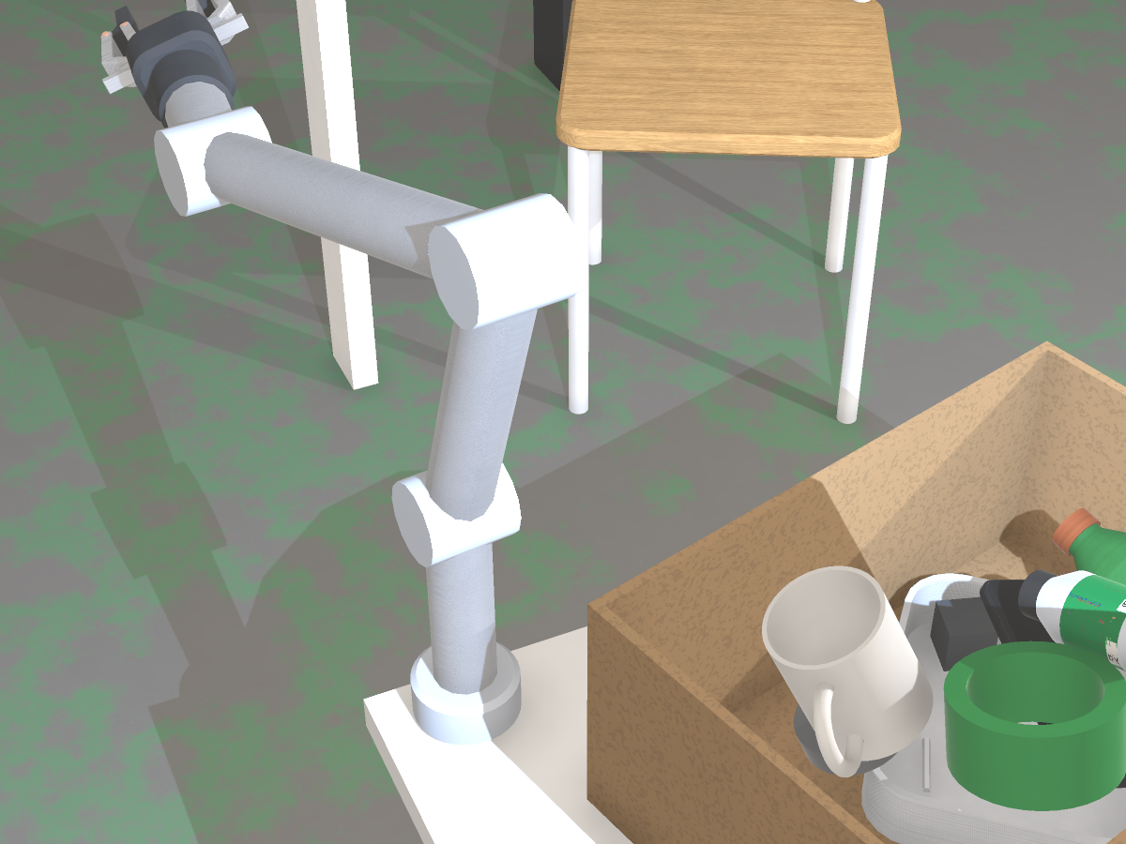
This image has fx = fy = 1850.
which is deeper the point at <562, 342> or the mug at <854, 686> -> The point at <562, 342>.
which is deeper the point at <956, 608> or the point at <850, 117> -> The point at <850, 117>.
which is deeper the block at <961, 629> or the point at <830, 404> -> The point at <830, 404>.
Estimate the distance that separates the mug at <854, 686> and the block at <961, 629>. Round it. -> About 0.2 metres.
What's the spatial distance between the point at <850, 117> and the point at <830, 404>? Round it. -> About 0.5 metres.
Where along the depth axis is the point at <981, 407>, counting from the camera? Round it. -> About 1.2 metres.
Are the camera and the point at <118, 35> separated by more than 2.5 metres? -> No.
